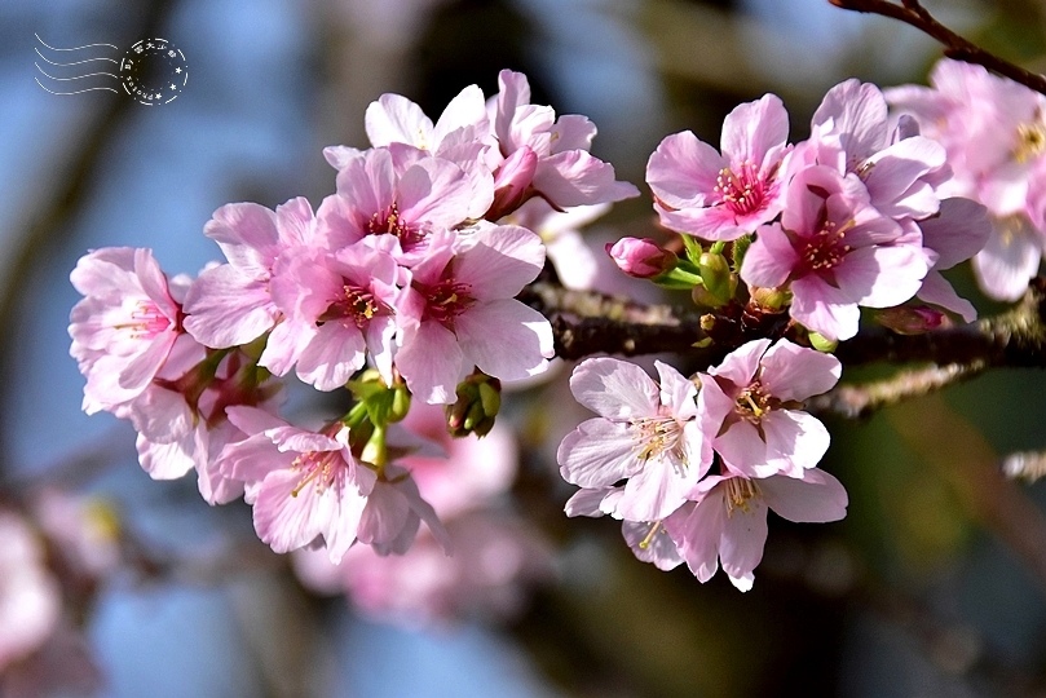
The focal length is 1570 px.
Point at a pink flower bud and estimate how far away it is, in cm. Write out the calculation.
Pixel: (512, 182)
Endpoints: (494, 220), (529, 149)
Size in pixels = sqrt((529 - 494)**2 + (220 - 149)**2) = 79 px
Real size ~ 1.5 cm
Depth = focal length * real size / size in pixels = 1570 * 1.5 / 79 = 29.8 cm
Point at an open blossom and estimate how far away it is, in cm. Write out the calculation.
Pixel: (837, 253)
Endpoints: (762, 228), (919, 285)
Size in pixels = sqrt((919 - 762)**2 + (285 - 228)**2) = 167 px
Real size ~ 3.1 cm
Depth = focal length * real size / size in pixels = 1570 * 3.1 / 167 = 29.1 cm
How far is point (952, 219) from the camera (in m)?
0.306
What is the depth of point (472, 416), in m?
0.318
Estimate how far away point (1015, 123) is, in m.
0.368
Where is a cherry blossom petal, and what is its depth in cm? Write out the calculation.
Pixel: (506, 339)
Endpoints: (457, 322), (551, 354)
Size in pixels = sqrt((551 - 457)**2 + (354 - 322)**2) = 99 px
Real size ~ 1.9 cm
Depth = focal length * real size / size in pixels = 1570 * 1.9 / 99 = 30.1 cm
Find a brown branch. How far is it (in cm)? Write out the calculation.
Pixel: (891, 389)
Endpoints: (808, 410), (985, 366)
Size in pixels = sqrt((985 - 808)**2 + (410 - 366)**2) = 182 px
Real size ~ 4.2 cm
Depth = focal length * real size / size in pixels = 1570 * 4.2 / 182 = 36.2 cm
